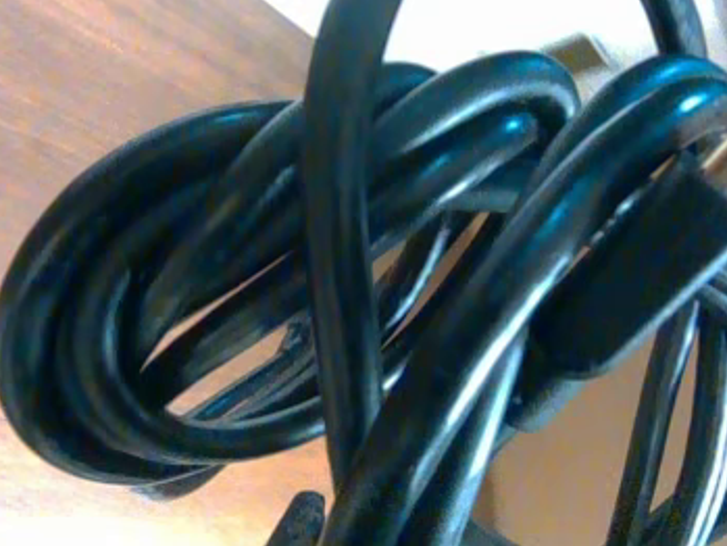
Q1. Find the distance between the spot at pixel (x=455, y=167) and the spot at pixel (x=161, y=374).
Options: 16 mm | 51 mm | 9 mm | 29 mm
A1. 51 mm

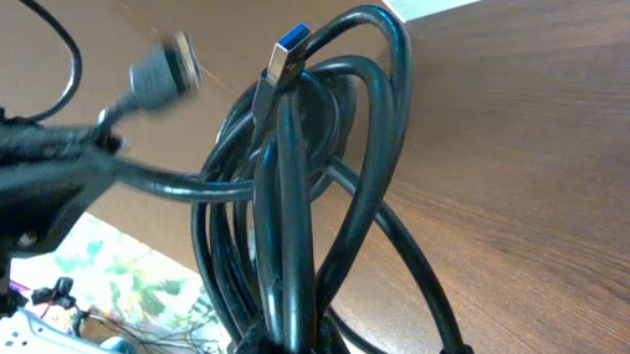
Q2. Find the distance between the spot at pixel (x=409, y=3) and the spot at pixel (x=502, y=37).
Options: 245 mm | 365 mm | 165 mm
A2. 365 mm

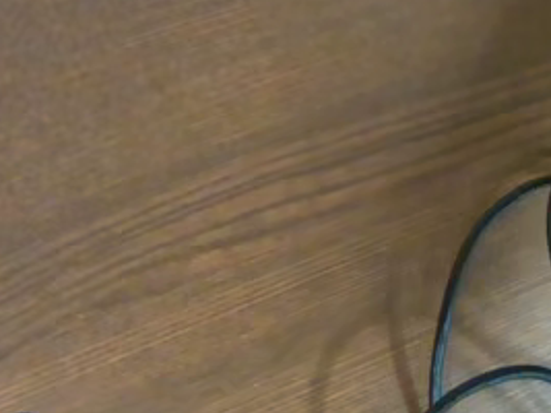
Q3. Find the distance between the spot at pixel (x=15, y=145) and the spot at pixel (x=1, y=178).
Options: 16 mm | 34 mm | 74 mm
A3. 16 mm

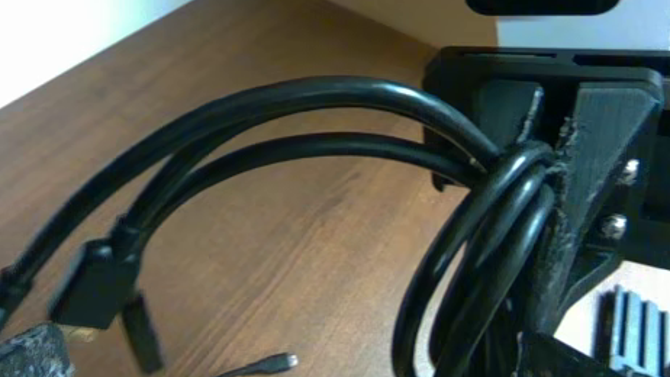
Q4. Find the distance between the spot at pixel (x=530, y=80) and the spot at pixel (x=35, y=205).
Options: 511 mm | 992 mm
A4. 511 mm

